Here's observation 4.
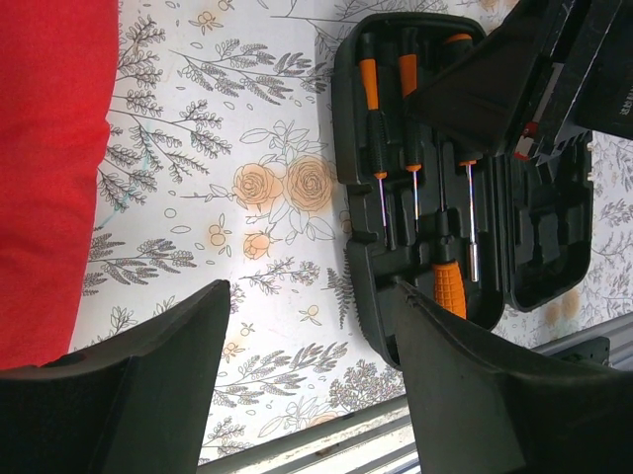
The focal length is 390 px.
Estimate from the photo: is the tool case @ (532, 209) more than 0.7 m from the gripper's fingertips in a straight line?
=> no
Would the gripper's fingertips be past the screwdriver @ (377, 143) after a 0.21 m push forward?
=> yes
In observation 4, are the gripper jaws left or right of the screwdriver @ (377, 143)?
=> left
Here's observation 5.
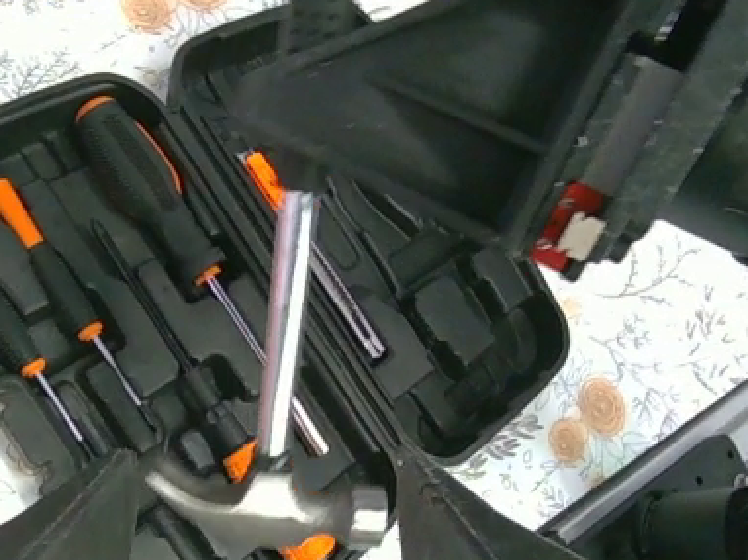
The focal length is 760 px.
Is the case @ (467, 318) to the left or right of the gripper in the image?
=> right
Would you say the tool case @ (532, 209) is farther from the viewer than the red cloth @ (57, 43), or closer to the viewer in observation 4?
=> farther
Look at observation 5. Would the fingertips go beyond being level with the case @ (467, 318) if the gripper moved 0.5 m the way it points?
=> yes
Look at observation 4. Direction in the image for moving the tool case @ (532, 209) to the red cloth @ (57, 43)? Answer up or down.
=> up
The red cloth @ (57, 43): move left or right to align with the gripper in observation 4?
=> right
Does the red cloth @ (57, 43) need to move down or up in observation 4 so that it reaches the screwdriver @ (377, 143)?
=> down
